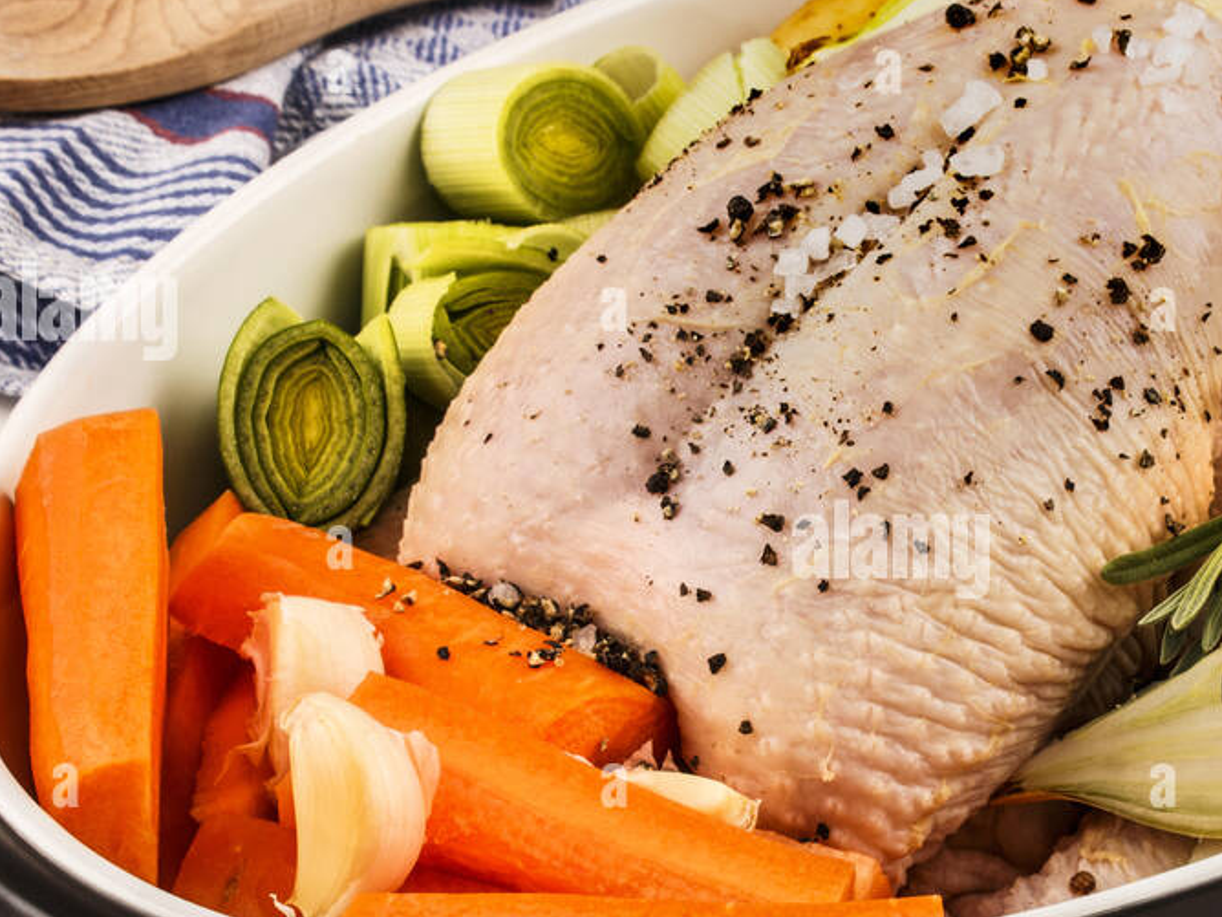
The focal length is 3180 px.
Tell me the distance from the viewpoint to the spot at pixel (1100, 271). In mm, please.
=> Looks like 522 mm.
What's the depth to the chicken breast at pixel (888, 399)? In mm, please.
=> 504 mm, roughly.
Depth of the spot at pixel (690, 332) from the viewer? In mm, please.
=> The camera is 527 mm from the spot at pixel (690, 332).
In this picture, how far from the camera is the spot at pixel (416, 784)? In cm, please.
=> I'd say 47.6 cm.
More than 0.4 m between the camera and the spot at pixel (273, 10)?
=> yes
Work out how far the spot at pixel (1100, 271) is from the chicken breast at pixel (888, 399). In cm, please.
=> I'd say 4.6 cm.
